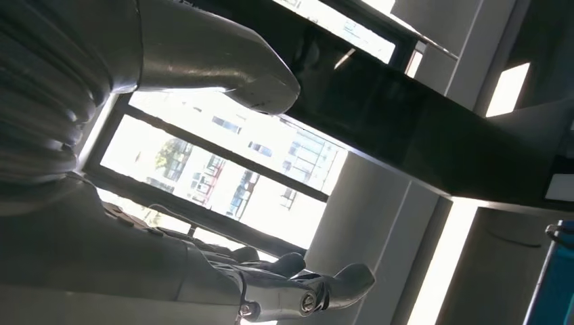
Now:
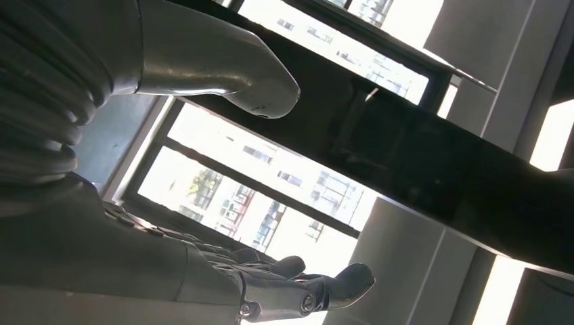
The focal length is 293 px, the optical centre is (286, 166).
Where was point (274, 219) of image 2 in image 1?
[246, 190]
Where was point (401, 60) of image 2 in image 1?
[370, 26]
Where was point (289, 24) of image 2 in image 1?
out of view
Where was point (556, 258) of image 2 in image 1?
[488, 192]
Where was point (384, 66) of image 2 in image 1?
[354, 34]
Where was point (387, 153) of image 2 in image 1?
[342, 99]
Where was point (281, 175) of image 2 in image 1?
[252, 145]
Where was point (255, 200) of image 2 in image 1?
[226, 171]
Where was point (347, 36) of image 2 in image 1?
[317, 1]
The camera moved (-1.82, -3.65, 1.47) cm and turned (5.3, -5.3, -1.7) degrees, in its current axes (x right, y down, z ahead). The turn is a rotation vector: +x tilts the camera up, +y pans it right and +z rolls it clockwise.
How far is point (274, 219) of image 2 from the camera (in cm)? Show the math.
Match in image 1: (246, 190)
Lens distortion: small
Corrected for the turn = (246, 190) rotated by (-5.3, 5.3, 1.7) degrees = (272, 216)
Parallax in y = 216 - 219 = -3 px, too small to triangulate
Depth ~ 271.5 cm
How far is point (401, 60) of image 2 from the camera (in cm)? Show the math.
Match in image 1: (370, 26)
Lens distortion: small
Corrected for the turn = (370, 26) rotated by (-5.3, 5.3, 1.7) degrees = (400, 57)
Parallax in y = 57 - 60 = -3 px, too small to triangulate
Depth ~ 300.1 cm
